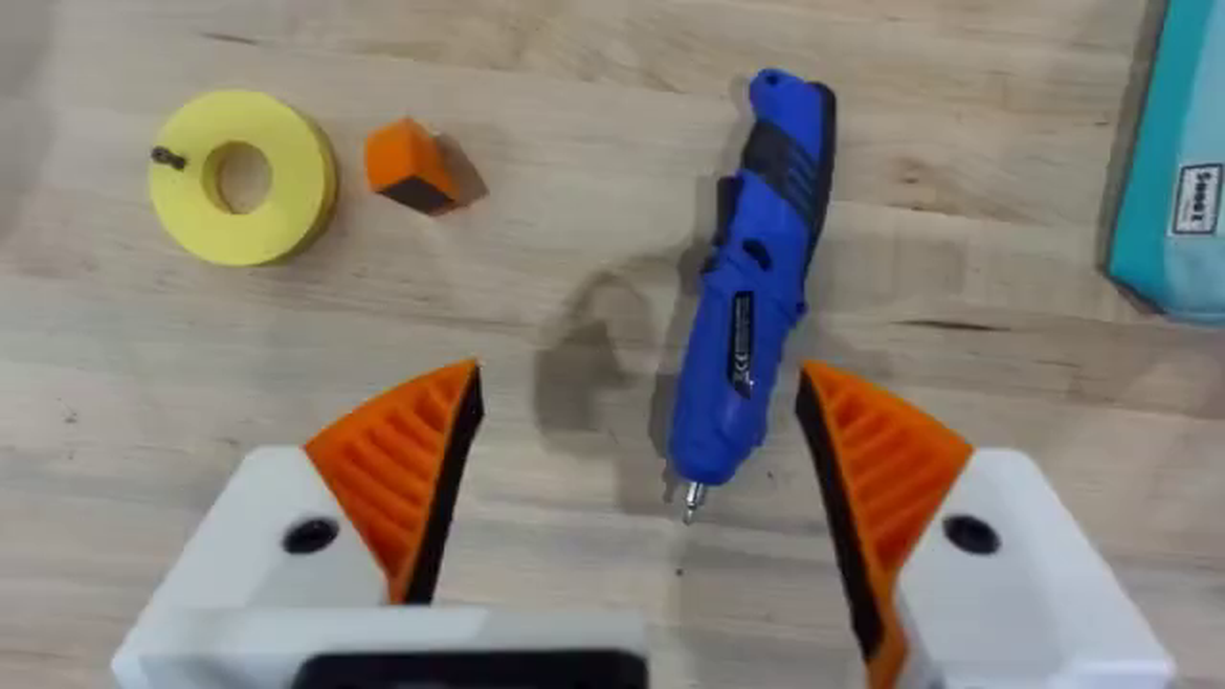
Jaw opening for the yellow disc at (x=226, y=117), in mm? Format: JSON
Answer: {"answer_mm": 89}
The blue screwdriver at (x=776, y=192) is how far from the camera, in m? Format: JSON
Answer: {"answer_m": 0.334}
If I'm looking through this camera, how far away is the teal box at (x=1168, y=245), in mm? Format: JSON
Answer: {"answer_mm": 339}
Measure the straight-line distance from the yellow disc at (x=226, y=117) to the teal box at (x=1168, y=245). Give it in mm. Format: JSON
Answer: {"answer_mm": 469}
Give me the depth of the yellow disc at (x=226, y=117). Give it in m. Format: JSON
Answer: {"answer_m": 0.351}
